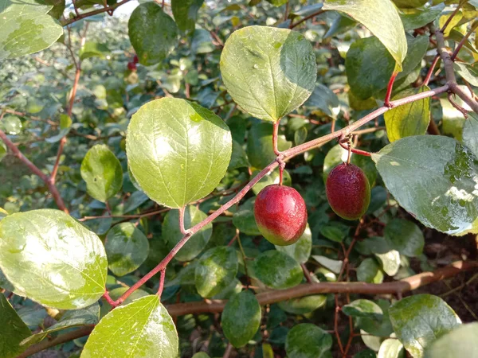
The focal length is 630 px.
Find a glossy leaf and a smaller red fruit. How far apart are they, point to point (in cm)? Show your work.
Glossy leaf: at (177, 150), depth ~ 29.4 cm
Smaller red fruit: at (280, 214), depth ~ 29.5 cm
Difference across the image ~ 5.7 cm
Depth difference = 29.5 - 29.4 = 0.1 cm
Distance = sqrt(difference across the image**2 + depth difference**2) = sqrt(5.7**2 + 0.1**2) = 5.7 cm
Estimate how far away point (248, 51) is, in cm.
30.3
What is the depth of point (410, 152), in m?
0.29
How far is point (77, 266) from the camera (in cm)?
28.4
